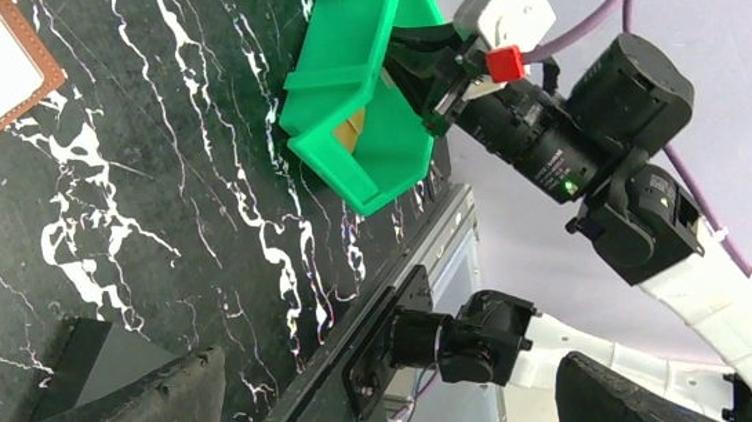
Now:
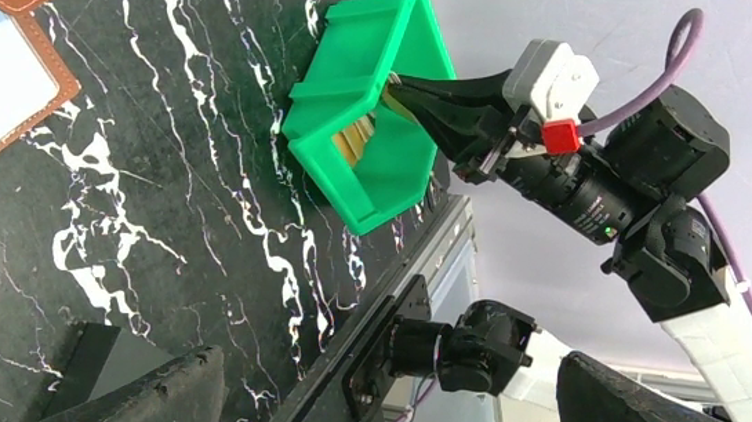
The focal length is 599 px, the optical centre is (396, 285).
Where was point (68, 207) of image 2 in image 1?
[56, 200]
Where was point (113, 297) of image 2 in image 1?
[105, 291]
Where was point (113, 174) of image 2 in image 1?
[103, 166]
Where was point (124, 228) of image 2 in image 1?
[116, 221]
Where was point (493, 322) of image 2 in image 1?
[489, 309]
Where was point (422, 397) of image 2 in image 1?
[424, 389]
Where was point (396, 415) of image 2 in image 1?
[398, 406]
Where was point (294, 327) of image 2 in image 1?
[292, 319]
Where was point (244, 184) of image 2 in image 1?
[239, 174]
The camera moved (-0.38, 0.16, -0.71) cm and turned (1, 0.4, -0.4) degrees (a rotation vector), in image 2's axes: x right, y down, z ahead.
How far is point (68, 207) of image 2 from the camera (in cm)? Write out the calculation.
Same point in image 1: (56, 200)
Lens distortion: small
Without the rotation = (56, 200) rotated by (-1, -0.4, 0.4) degrees = (52, 208)
Parallax in x = 52 - 68 = -16 px
Pixels from centre = 52 - 396 = -344 px
Depth = (focal length * move right - pixels from centre * move ahead) / parallax = (599 * (-0.38) - (-344) * (-0.71)) / (-16) = (-227.62 - 244.24) / (-16) = -471.86 / (-16) = 29.5 cm
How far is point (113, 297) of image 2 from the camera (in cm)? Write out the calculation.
Same point in image 1: (105, 291)
Lens distortion: small
Without the rotation = (105, 291) rotated by (-1, -0.4, 0.4) degrees = (100, 299)
Parallax in x = 100 - 113 = -13 px
Pixels from centre = 100 - 396 = -296 px
Depth = (focal length * move right - pixels from centre * move ahead) / parallax = (599 * (-0.38) - (-296) * (-0.71)) / (-13) = (-227.62 - 210.16) / (-13) = -437.78 / (-13) = 33.7 cm
